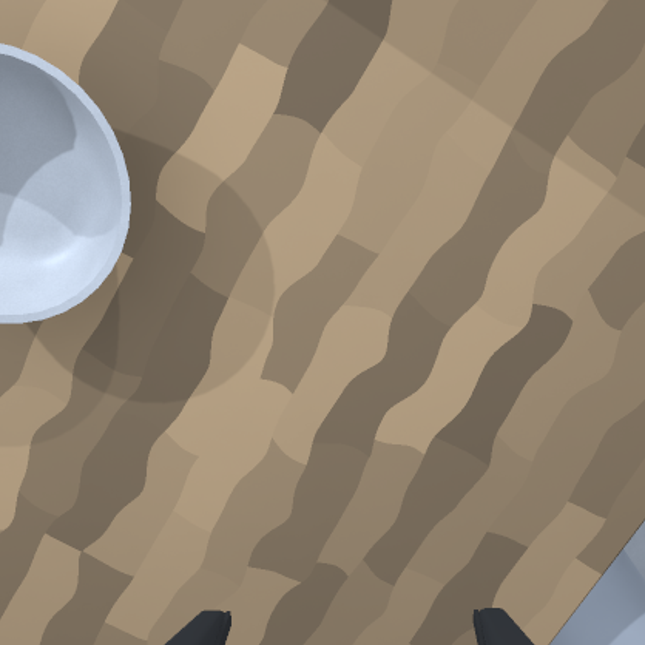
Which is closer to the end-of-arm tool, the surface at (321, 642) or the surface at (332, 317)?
The surface at (332, 317)
